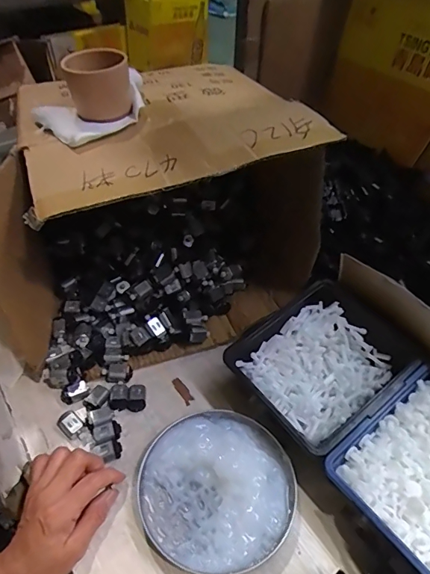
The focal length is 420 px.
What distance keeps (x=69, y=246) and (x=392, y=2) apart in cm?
55.0

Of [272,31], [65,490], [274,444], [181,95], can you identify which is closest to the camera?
[65,490]

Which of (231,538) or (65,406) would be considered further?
(65,406)

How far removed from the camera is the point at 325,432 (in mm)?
410

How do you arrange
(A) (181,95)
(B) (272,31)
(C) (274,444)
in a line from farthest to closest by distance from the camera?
(B) (272,31), (A) (181,95), (C) (274,444)

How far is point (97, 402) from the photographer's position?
0.446 metres

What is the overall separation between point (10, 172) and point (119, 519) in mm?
331

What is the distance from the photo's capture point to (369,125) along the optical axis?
66.0cm

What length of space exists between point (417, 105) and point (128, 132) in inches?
16.88

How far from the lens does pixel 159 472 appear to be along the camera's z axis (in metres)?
0.402

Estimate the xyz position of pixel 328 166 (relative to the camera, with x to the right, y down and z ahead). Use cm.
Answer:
(16.0, -17.0, 58.6)

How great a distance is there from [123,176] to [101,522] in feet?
1.002

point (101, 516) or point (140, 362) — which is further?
point (140, 362)

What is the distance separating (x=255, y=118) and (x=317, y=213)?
167mm

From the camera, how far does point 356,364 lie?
0.462 meters

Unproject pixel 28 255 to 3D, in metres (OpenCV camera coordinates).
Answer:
(-0.195, -0.033, 0.435)

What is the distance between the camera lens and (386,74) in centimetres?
61.7

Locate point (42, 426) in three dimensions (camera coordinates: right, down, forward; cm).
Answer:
(-18.2, 14.7, 43.9)

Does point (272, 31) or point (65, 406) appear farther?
point (272, 31)

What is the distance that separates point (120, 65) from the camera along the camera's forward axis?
40.8 cm

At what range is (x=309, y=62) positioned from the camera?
0.650m

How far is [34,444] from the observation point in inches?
16.75

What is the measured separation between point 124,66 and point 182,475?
405mm
